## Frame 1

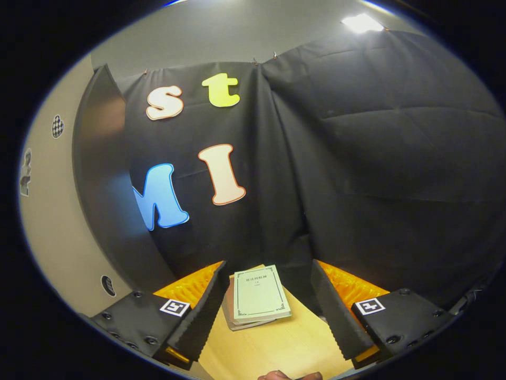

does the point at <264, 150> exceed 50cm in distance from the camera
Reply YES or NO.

YES.

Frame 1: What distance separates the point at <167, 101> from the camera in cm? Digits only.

66.1

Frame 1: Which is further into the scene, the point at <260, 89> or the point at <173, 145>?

point at <260, 89>

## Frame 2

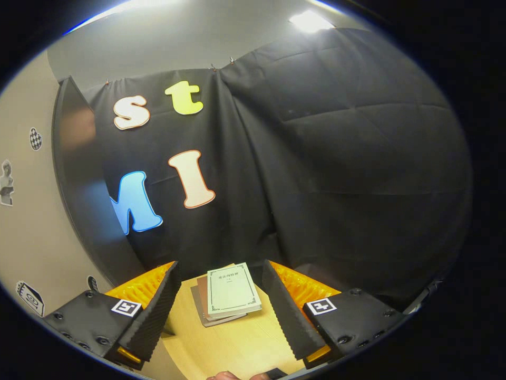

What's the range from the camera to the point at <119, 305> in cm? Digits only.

4.7

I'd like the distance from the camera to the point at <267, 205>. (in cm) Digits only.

88.9

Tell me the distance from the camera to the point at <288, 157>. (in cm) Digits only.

75.5

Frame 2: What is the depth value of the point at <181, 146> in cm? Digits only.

78.1

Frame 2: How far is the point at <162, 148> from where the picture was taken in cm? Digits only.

72.1

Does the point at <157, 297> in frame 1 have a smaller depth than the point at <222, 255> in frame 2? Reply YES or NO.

YES.

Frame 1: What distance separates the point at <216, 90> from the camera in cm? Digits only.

79.1

